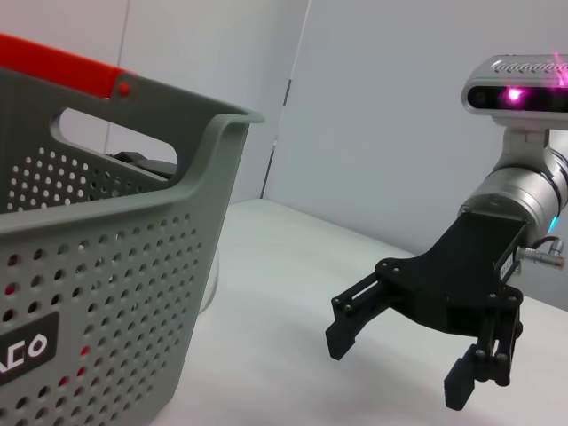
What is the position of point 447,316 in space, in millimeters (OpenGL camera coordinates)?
(103, -60, -329)

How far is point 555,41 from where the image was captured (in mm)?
742

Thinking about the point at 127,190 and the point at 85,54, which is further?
the point at 85,54

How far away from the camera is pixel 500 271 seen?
1.119 ft

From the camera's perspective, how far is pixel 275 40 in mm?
812

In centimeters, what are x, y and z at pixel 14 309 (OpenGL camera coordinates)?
(-9.0, -3.2, -18.7)

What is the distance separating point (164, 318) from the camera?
287 millimetres

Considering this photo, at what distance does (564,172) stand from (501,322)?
5.98 inches

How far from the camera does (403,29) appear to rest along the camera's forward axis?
2.664 feet

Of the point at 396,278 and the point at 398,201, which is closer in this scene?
the point at 396,278

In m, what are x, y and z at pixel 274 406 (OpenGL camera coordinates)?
(-0.002, -0.131, -0.374)

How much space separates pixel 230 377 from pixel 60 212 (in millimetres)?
240

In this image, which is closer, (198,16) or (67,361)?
(67,361)

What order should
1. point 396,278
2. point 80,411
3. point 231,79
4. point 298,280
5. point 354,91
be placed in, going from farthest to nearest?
point 354,91, point 231,79, point 298,280, point 396,278, point 80,411

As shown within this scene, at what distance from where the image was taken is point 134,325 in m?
0.260

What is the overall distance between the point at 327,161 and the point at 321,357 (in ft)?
1.584

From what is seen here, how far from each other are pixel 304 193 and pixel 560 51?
1.382 ft

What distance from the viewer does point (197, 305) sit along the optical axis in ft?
1.061

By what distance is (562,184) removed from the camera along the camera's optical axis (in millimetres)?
402

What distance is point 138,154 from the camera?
0.463 meters

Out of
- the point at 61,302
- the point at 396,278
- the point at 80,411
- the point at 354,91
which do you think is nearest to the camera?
the point at 61,302

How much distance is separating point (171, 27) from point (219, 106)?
31.2 centimetres

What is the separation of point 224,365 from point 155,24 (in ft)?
1.217
